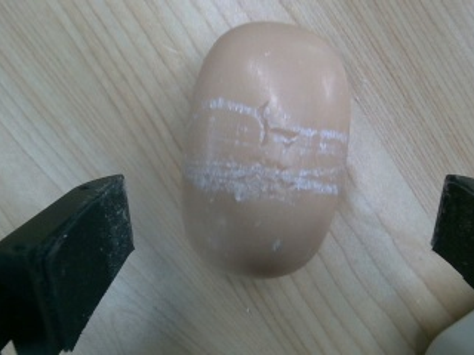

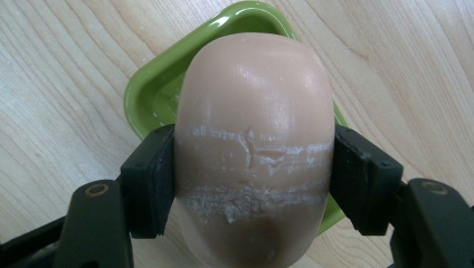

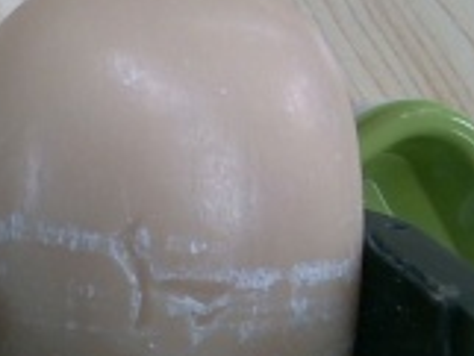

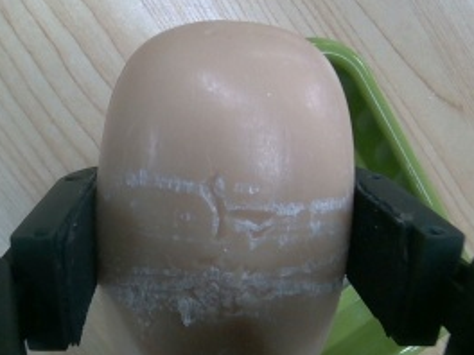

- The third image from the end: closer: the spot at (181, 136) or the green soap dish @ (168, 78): spot at (181, 136)
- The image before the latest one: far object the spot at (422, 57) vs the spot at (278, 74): spot at (422, 57)
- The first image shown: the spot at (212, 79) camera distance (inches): 4.1
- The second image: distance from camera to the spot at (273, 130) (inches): 2.9
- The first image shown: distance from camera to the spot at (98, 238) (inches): 3.0
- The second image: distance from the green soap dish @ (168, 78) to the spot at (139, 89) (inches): 0.8
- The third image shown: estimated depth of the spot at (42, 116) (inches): 2.9
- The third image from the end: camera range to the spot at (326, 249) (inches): 7.2
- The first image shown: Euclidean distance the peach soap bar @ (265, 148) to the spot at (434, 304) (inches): 4.2
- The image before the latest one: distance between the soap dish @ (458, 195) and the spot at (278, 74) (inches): 3.9
